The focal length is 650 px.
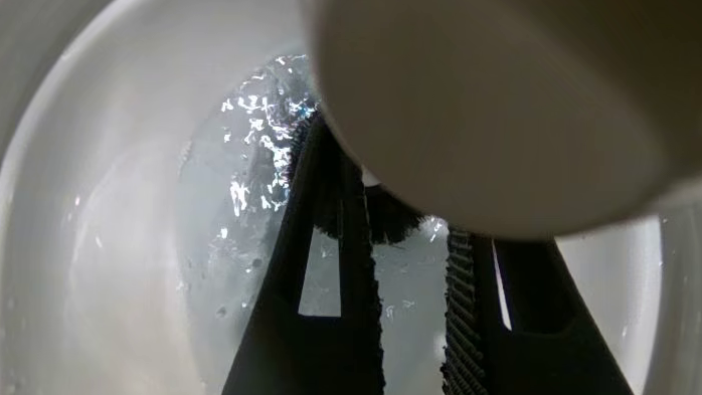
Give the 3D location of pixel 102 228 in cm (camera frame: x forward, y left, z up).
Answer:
(31.9, 12.3, -1.5)

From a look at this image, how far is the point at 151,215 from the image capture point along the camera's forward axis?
13.18 inches

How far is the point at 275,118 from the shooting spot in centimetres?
36.4

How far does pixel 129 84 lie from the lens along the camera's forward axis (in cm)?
29.3

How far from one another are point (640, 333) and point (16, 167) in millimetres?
269

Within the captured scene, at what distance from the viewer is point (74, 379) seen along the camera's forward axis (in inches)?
12.36

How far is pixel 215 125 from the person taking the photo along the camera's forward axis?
13.44 inches

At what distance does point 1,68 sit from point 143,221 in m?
0.12

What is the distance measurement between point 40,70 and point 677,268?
0.26 meters

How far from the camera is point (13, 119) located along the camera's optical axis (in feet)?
0.83

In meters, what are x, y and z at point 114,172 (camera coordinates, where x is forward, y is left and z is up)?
(0.313, 0.115, 0.012)

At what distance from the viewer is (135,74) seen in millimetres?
291

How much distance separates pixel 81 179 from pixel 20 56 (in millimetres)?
80

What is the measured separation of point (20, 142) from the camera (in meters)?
0.26

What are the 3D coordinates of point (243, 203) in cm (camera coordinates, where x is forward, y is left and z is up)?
(36.9, 6.1, -0.3)

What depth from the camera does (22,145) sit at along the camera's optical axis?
0.27m
